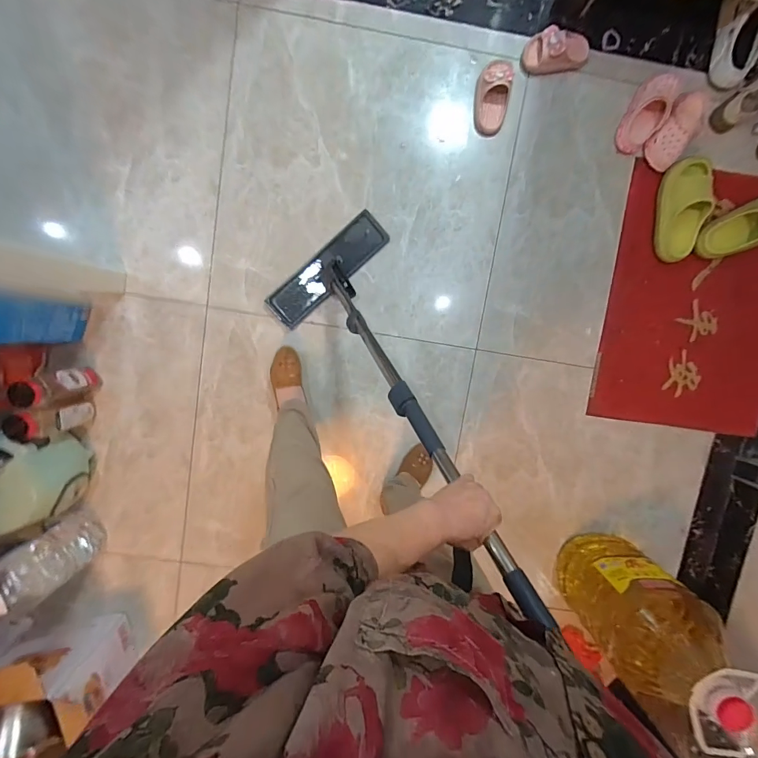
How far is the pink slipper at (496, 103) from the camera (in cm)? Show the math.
Edge pixels: (499, 59), (484, 137)
Actual size parallel to the image plane ≈ 20.6 cm
Size in pixels = sqrt((499 - 484)^2 + (137 - 59)^2) = 79 px
Focal length ≈ 380 px
Depth = focal length * actual size / size in pixels = 380 * 20.6 / 79 = 99.1 cm
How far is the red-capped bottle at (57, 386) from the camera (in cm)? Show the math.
Edge pixels: (0, 400), (101, 379)
Actual size parallel to the image plane ≈ 27.7 cm
Size in pixels = sqrt((101 - 0)^2 + (400 - 379)^2) = 103 px
Depth = focal length * actual size / size in pixels = 380 * 27.7 / 103 = 102.2 cm
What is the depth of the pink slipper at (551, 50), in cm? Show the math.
Edge pixels: (523, 50), (589, 50)
Actual size parallel to the image plane ≈ 17.3 cm
Size in pixels = 589 - 523 = 66 px
Depth = focal length * actual size / size in pixels = 380 * 17.3 / 66 = 99.6 cm
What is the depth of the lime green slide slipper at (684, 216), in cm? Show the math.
Edge pixels: (689, 157), (681, 260)
Actual size parallel to the image plane ≈ 29.0 cm
Size in pixels = sqrt((689 - 681)^2 + (260 - 157)^2) = 103 px
Depth = focal length * actual size / size in pixels = 380 * 29.0 / 103 = 107.0 cm
